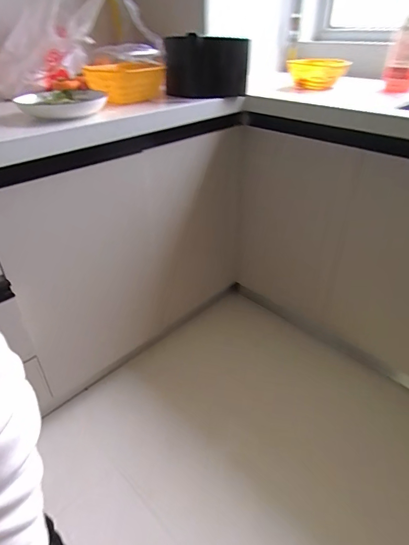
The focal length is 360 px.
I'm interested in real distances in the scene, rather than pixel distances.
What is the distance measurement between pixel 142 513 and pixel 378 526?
1.912 ft

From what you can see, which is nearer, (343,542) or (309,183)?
(343,542)

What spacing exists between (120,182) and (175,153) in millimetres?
184

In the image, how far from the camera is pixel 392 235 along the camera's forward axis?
111.2 cm

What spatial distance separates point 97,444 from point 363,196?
1.096 m

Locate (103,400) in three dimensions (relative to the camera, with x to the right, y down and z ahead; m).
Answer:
(-0.326, 0.414, 1.160)

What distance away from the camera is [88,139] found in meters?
0.751

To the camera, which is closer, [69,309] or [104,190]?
[104,190]

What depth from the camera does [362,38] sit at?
148.5 centimetres

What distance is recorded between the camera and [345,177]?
108.0cm

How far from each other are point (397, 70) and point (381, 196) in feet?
1.191

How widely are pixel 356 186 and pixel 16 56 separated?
102.3 cm

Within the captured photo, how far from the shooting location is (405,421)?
103.1 cm

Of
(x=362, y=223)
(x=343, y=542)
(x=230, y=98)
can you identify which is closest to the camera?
(x=343, y=542)

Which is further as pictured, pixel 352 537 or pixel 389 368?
pixel 389 368

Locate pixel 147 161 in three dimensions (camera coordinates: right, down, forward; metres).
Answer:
(-0.157, -0.303, 0.981)

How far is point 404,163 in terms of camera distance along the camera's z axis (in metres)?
0.931

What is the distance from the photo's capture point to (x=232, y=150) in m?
1.174

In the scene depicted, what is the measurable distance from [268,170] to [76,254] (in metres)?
0.688

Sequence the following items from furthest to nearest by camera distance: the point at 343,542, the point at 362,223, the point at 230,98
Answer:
the point at 362,223, the point at 230,98, the point at 343,542

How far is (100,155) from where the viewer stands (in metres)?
0.798

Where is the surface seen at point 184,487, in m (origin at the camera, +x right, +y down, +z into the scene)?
(-0.055, 0.600, 0.998)

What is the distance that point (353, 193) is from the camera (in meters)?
1.118
